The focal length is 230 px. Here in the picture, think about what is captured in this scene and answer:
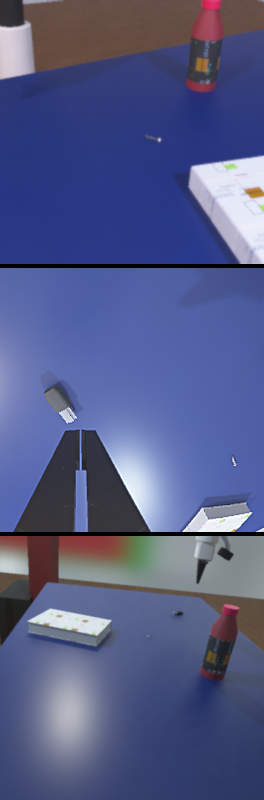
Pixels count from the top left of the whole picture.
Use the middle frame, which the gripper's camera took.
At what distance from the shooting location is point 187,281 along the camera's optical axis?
0.621 ft

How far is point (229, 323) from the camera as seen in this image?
0.218 meters

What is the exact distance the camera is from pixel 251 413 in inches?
11.09

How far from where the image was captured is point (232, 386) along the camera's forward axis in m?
0.253

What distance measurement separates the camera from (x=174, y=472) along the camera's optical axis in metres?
0.294

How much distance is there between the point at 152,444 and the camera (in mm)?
262

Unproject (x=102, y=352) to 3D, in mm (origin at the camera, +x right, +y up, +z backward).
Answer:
(-27, 43, -201)

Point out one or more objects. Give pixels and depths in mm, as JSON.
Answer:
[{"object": "plug", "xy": [60, 403], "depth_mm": 201}]

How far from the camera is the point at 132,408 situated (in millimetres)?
234

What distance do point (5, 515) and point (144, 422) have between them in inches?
10.03

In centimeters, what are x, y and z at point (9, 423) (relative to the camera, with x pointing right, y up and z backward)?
(-12.7, -2.6, -21.0)

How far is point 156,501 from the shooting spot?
1.039 ft

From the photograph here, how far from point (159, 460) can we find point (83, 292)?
0.210 meters
